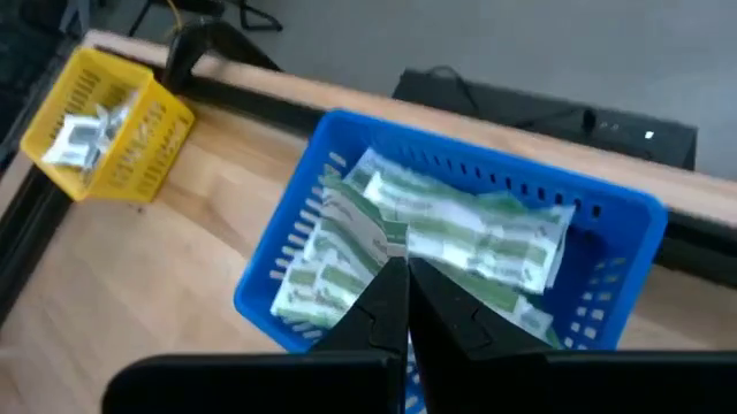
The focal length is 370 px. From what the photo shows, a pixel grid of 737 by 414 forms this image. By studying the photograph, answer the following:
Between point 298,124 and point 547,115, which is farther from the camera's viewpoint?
point 547,115

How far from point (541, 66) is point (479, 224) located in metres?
1.125

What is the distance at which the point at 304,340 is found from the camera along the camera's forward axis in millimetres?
165

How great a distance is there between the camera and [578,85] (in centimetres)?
103.8

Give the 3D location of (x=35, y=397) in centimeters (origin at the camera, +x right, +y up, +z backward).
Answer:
(-29.5, -16.5, -32.3)

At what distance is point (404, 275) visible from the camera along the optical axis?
0.296ft

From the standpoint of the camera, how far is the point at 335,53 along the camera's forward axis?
4.849 feet

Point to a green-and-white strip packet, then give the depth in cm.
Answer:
[359,235], 18.0 cm

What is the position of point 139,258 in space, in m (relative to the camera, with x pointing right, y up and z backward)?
(-0.200, -0.043, -0.316)

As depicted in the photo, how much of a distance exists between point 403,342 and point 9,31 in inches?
147.01

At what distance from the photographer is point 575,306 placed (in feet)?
0.534

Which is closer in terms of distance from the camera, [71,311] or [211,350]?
[211,350]

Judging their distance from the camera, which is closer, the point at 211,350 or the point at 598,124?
the point at 211,350

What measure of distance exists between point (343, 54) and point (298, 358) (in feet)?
5.093

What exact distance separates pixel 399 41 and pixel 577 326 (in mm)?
1375

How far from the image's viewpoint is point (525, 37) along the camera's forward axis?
1.155 meters

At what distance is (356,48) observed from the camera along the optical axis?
1437mm

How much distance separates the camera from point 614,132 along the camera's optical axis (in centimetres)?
49.9
